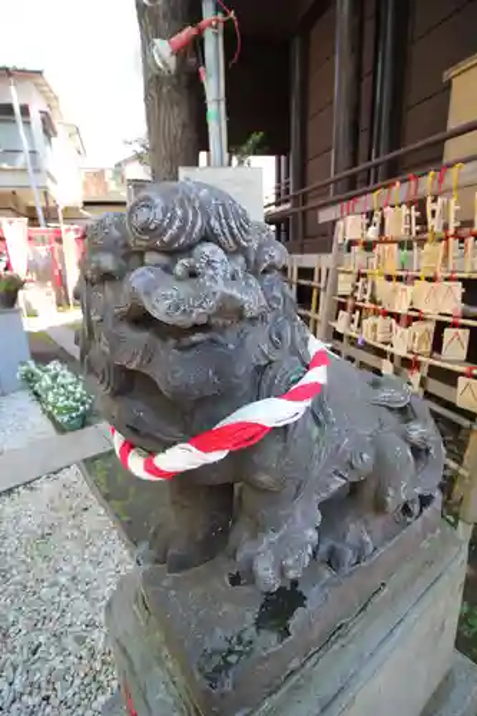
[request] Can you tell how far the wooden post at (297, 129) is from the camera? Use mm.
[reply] Approximately 4862 mm.
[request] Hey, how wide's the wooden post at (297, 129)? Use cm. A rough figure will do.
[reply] 12 cm or so.
